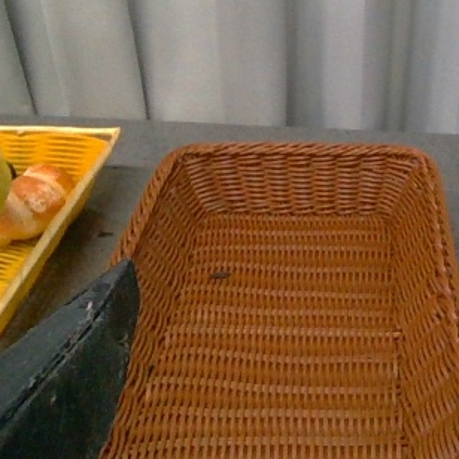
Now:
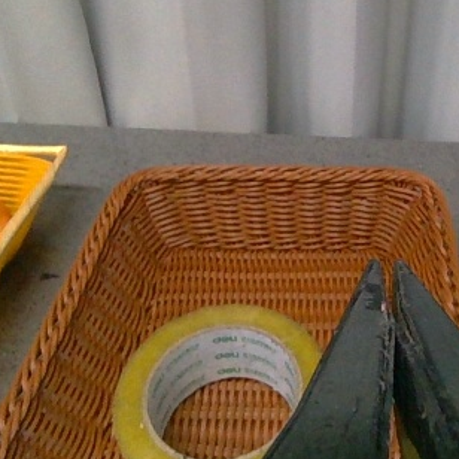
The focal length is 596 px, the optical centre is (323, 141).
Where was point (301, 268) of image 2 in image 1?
[317, 228]
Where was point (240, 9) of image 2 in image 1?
[265, 16]
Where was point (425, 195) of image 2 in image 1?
[421, 166]
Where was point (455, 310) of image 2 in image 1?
[443, 248]
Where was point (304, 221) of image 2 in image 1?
[320, 189]
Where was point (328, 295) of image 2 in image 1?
[340, 247]
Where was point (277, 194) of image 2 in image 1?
[297, 166]
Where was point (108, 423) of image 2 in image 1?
[162, 336]
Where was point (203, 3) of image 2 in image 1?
[234, 11]
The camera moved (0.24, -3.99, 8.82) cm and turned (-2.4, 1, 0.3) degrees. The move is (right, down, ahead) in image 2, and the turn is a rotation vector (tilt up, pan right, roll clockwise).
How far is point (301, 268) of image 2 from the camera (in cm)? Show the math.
Match in image 1: (317, 228)
Lens distortion: small
With the camera's turn undone = (317, 228) rotated by (2.4, -1, -0.3) degrees = (307, 203)
Parallax in y = 203 - 268 = -65 px
Pixels from centre = 203 - 141 = 62 px
Depth = (focal length × move down - pixels from centre × move ahead) / parallax = (596 × (-3.99) - 62 × 8.82) / (-65) = (-2378.04 - 546.84) / (-65) = -2924.88 / (-65) = 45.0 cm
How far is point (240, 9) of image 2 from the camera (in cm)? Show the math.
Match in image 1: (265, 16)
Lens distortion: small
With the camera's turn undone = (265, 16) rotated by (2.4, -1, -0.3) degrees = (253, -10)
Parallax in y = -10 - 9 = -19 px
Pixels from centre = -10 - 141 = -151 px
Depth = (focal length × move down - pixels from centre × move ahead) / parallax = (596 × (-3.99) - (-151) × 8.82) / (-19) = (-2378.04 - (-1331.82)) / (-19) = -1046.22 / (-19) = 55.1 cm
